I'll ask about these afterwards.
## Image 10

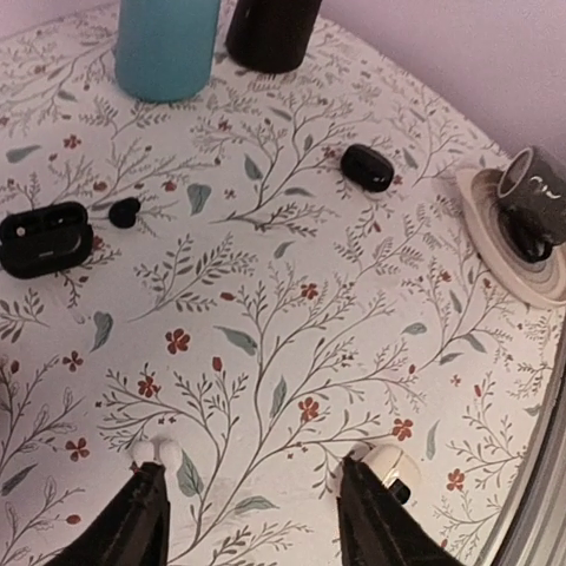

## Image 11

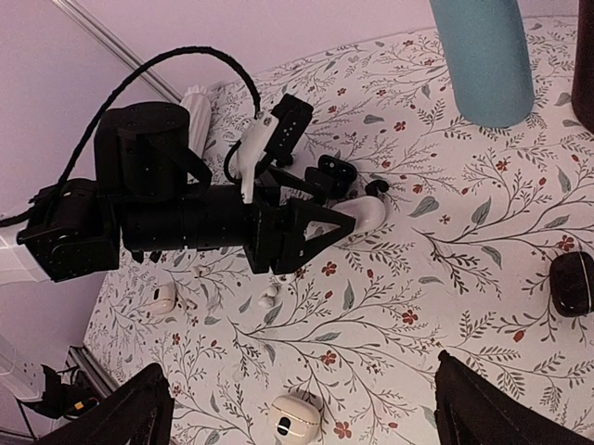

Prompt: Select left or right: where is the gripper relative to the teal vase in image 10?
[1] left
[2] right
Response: 2

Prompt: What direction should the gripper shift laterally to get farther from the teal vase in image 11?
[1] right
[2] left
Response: 2

